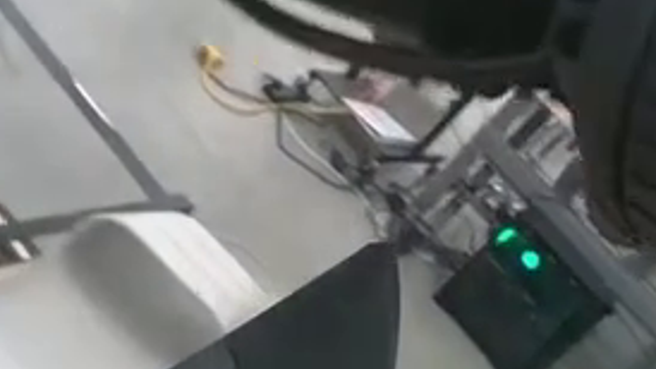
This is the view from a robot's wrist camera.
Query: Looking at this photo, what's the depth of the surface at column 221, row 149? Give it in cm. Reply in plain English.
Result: The surface at column 221, row 149 has a depth from the camera of 289.2 centimetres.
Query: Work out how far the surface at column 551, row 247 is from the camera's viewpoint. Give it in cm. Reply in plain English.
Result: From the lens, the surface at column 551, row 247 is about 281.7 centimetres away.
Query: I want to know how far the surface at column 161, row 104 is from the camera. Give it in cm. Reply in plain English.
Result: From the viewpoint of this photo, the surface at column 161, row 104 is 286.6 centimetres away.
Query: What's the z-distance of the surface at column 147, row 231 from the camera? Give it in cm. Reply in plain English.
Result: In this image, the depth of the surface at column 147, row 231 is roughly 46.2 centimetres.
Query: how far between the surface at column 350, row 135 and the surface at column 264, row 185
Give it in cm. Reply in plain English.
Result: Measured in 3D, the distance from the surface at column 350, row 135 to the surface at column 264, row 185 is 70.9 centimetres.
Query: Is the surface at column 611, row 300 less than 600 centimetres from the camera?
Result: yep
